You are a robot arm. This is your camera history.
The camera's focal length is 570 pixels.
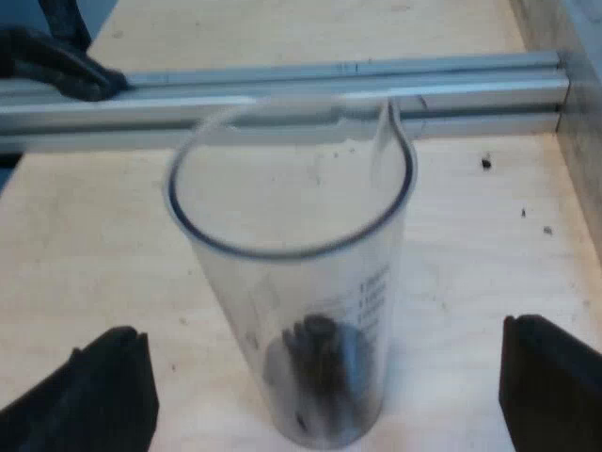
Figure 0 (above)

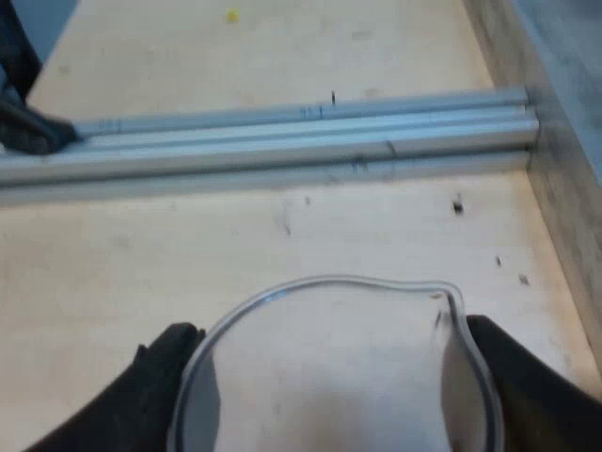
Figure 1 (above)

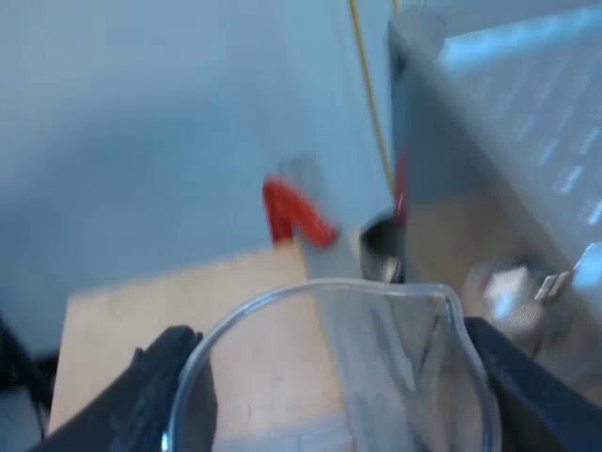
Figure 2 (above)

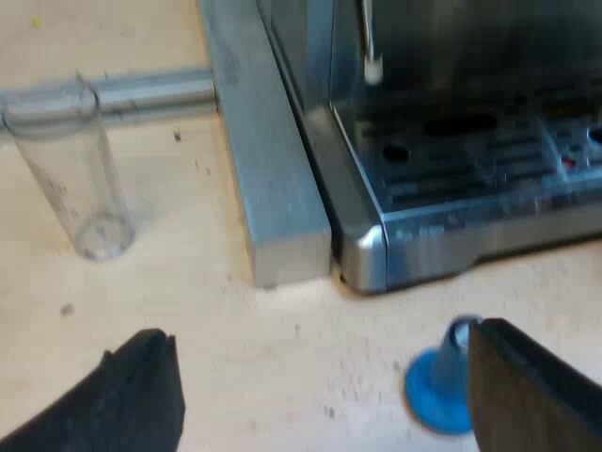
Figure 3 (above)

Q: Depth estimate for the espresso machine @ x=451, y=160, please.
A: 38.2 centimeters
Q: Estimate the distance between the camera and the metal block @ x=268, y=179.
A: 37.5 centimeters
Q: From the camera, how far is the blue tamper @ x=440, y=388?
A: 31.5 centimeters
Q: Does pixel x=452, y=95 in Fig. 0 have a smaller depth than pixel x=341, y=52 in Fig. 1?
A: yes
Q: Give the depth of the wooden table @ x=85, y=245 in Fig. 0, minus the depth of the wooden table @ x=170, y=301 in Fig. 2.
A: -41.6 centimeters
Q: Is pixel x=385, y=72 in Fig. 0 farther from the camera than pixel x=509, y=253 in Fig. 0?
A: yes
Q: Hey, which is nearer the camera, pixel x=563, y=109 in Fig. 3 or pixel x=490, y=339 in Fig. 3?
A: pixel x=490, y=339 in Fig. 3
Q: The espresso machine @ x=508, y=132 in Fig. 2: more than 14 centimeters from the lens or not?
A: yes
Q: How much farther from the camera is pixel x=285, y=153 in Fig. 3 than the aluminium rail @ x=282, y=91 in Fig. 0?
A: 10.5 centimeters
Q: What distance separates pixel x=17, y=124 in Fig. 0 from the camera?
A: 29.9 centimeters
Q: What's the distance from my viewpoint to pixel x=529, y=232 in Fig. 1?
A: 25.6 centimeters
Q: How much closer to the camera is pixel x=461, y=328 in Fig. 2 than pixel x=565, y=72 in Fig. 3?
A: 33.4 centimeters
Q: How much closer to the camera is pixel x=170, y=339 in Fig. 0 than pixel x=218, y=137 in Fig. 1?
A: 4.8 centimeters
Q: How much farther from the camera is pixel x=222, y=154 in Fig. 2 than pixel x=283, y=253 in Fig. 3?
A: 75.3 centimeters
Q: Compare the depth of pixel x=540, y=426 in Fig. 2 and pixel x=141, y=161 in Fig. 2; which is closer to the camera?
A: pixel x=540, y=426 in Fig. 2
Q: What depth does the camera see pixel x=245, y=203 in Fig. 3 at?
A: 36.1 centimeters
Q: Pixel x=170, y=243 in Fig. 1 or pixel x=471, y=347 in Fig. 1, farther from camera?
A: pixel x=170, y=243 in Fig. 1
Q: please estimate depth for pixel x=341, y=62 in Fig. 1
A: 35.1 centimeters
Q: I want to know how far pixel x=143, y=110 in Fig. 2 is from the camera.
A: 102.9 centimeters
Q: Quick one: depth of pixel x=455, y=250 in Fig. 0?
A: 24.3 centimeters
